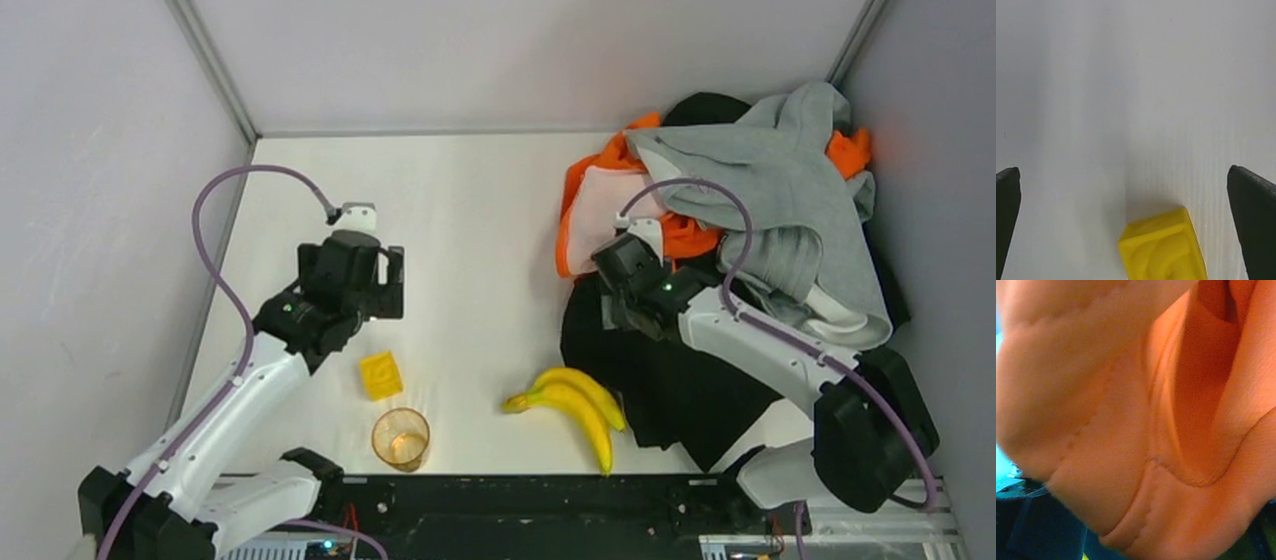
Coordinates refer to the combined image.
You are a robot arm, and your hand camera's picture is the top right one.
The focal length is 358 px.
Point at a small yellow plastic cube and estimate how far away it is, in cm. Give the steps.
Position in the image: (1165, 270)
Endpoints: (1126, 272), (1200, 249)
Apparent size = √((1200 - 1126)² + (272 - 249)²) = 77 px
Actual size ≈ 5.5 cm
Distance = focal length × actual size / apparent size = 358 × 5.5 / 77 = 25.6 cm
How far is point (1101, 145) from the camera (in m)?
0.312
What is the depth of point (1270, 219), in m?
0.106
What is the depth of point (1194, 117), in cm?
30.0
